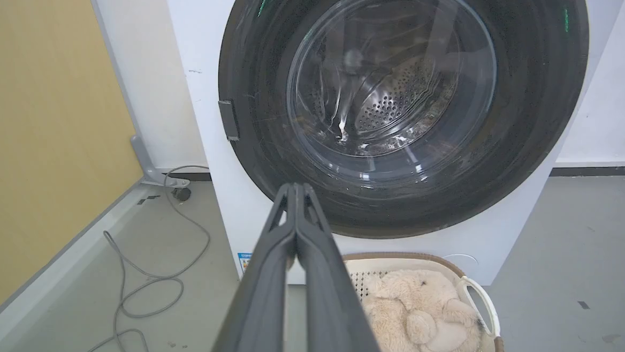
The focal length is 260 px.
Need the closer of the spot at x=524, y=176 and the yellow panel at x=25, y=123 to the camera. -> spot at x=524, y=176
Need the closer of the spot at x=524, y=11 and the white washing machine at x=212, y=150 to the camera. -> spot at x=524, y=11
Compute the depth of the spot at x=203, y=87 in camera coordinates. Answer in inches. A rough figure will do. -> 16
